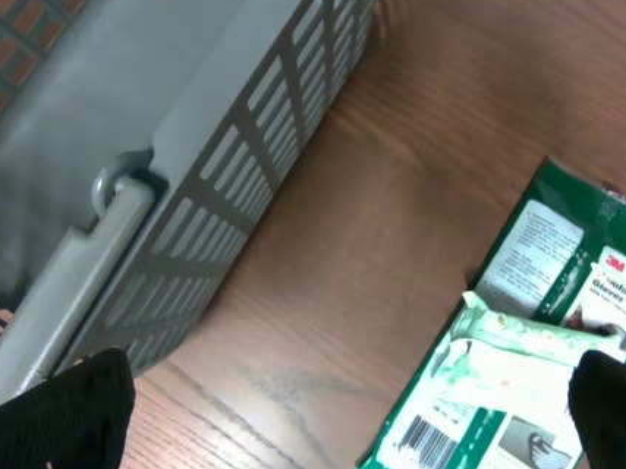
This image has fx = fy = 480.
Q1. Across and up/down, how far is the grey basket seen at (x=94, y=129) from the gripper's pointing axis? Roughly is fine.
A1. Shift 0.22 meters left and 0.04 meters down.

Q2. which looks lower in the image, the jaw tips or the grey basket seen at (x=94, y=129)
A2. The jaw tips are lower in the image.

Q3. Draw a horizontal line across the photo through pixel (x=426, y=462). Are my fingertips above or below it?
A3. The fingertips appear above pixel (x=426, y=462) in the photo.

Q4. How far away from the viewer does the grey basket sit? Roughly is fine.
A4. The grey basket sits about 0.40 meters away.

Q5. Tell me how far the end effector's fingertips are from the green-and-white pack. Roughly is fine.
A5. About 0.34 meters straight-line.

